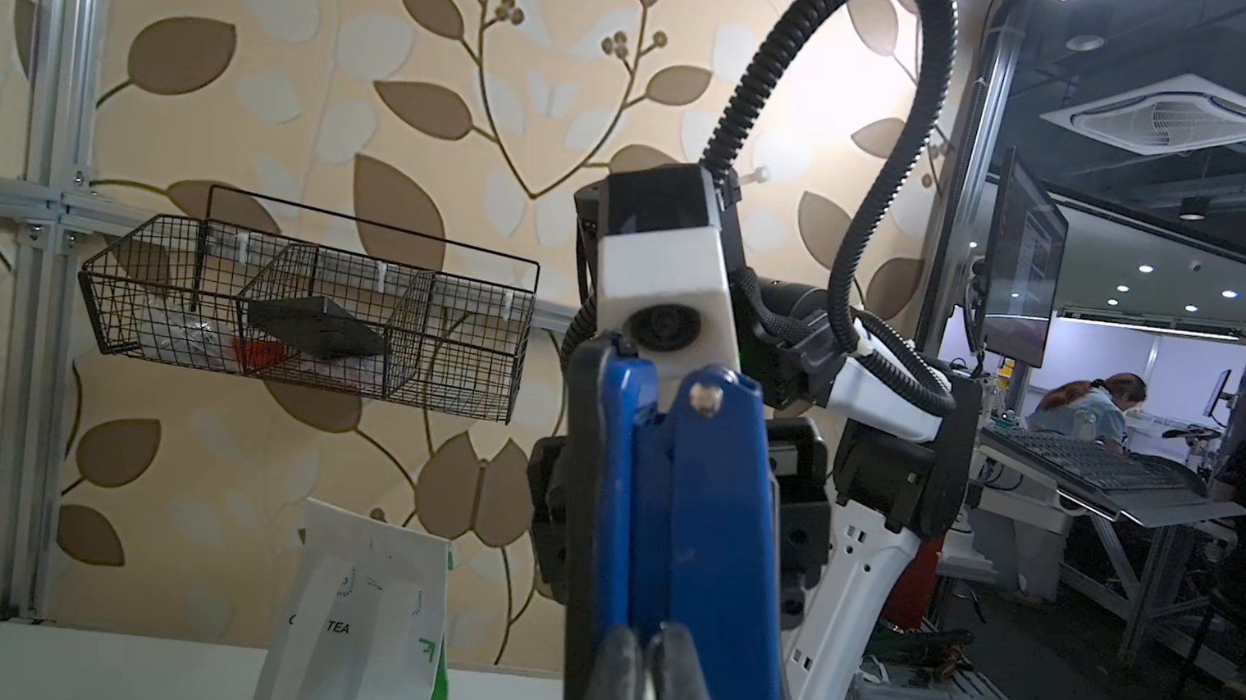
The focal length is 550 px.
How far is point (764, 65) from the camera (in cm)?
16.2
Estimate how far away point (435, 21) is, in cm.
62.3
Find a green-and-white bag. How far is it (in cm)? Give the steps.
Position in the image: (349, 670)
Edges: (262, 666), (445, 686)
Apparent span = √((445 − 262)² + (686 − 666)²) = 184 px
Physical span ≈ 12.7 cm
Depth = focal length × physical span / apparent span = 550 × 12.7 / 184 = 38.0 cm
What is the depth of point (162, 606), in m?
0.657
